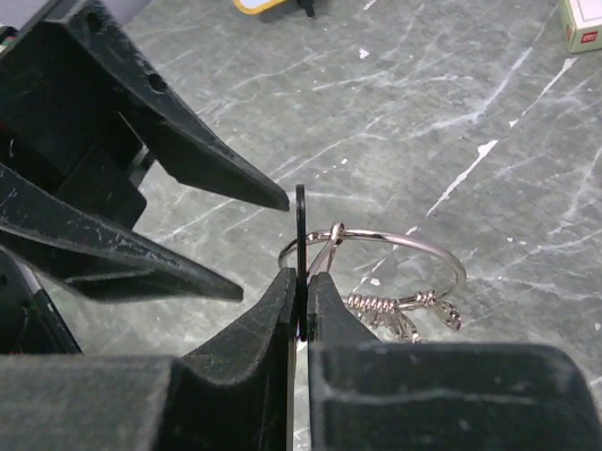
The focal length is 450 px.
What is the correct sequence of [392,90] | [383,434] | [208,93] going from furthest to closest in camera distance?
[208,93]
[392,90]
[383,434]

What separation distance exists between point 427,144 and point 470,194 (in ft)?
0.219

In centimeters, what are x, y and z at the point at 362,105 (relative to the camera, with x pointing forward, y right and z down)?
(46.7, 6.5, -12.7)

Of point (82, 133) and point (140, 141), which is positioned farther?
point (140, 141)

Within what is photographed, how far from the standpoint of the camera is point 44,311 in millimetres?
483

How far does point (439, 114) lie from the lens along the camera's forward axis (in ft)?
1.432

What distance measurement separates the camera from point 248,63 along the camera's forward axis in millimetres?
537

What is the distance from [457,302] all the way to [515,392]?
0.361 metres

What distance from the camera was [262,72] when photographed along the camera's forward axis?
52.5cm

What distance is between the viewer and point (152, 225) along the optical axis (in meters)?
0.491

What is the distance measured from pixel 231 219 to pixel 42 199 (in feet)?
0.980

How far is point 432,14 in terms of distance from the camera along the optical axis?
48.3cm

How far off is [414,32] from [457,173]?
18.0 cm

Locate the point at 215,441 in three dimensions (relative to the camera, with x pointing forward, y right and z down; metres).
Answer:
(0.045, -0.009, 0.022)

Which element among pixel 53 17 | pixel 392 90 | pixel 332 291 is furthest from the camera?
pixel 392 90

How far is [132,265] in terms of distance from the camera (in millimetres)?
188

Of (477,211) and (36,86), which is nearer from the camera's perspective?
(36,86)

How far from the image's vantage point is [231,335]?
9.0 cm

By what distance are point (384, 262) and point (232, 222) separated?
0.163 metres

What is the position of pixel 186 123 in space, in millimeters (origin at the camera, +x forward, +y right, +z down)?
(203, -51, -46)

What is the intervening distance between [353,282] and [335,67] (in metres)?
0.246

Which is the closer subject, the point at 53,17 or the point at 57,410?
the point at 57,410

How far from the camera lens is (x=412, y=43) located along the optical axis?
0.476m
